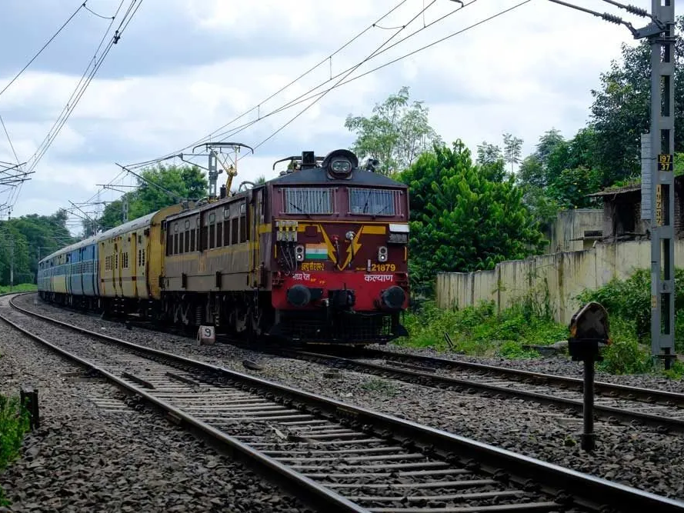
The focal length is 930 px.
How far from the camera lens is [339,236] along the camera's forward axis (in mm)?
17109

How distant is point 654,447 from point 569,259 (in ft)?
49.4

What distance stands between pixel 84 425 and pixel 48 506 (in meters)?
3.07

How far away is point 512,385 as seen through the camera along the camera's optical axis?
12.3m

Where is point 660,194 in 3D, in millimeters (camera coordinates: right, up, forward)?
(5088, 996, 14899)

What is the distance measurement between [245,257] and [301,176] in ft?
6.83

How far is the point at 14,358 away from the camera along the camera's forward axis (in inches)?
668

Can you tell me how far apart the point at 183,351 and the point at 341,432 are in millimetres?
10508

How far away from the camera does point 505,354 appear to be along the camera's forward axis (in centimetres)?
1858

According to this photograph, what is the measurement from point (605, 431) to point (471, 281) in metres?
18.5

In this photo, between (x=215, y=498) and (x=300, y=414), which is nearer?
(x=215, y=498)

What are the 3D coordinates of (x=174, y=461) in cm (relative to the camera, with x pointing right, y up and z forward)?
(-127, -155, 704)

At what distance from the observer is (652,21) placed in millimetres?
14851

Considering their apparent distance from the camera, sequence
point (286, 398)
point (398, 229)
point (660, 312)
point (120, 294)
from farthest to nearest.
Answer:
point (120, 294) > point (398, 229) > point (660, 312) > point (286, 398)

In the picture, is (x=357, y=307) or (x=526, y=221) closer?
(x=357, y=307)

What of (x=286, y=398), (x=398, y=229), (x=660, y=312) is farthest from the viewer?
(x=398, y=229)

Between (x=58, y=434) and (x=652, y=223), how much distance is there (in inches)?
402

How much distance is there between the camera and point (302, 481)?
19.4 feet

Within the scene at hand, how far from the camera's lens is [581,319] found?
7.50 meters

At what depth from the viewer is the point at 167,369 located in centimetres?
1475

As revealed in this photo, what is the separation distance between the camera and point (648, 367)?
14538 mm

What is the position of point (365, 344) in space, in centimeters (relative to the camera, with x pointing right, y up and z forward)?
(50, -193, 2033)

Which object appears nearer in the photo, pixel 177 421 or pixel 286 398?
pixel 177 421
